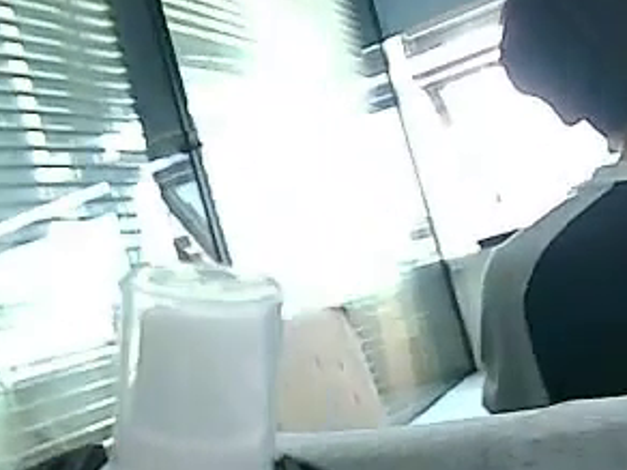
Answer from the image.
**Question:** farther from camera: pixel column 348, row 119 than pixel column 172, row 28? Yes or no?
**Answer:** Yes.

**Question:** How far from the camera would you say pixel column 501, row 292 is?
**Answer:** 2.9 ft.

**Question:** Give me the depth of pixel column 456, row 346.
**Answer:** 7.0 ft.

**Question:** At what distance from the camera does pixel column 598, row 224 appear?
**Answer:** 2.7 ft.

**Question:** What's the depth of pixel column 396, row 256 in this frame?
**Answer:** 6.5 ft.

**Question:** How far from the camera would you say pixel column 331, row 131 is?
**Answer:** 6.0 ft.

